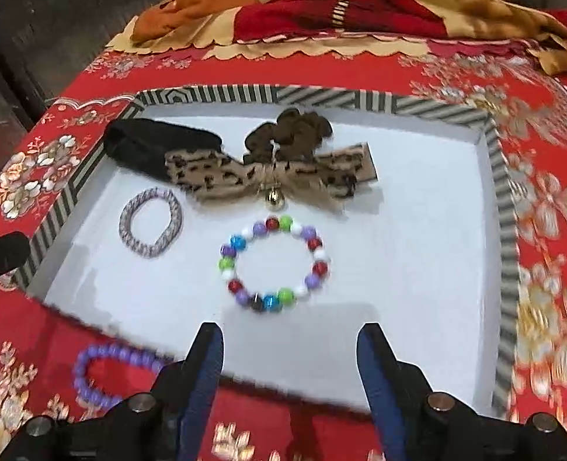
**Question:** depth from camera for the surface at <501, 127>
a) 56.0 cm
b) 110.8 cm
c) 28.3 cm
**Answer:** c)

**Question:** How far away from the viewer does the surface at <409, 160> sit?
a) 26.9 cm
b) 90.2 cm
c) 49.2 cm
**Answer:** a)

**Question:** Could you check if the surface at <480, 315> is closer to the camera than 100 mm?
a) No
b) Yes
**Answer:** a)

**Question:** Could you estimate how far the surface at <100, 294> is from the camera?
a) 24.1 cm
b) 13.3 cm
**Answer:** a)

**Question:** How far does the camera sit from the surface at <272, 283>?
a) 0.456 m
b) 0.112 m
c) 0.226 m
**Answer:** c)

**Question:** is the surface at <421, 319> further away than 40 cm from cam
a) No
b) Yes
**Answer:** a)

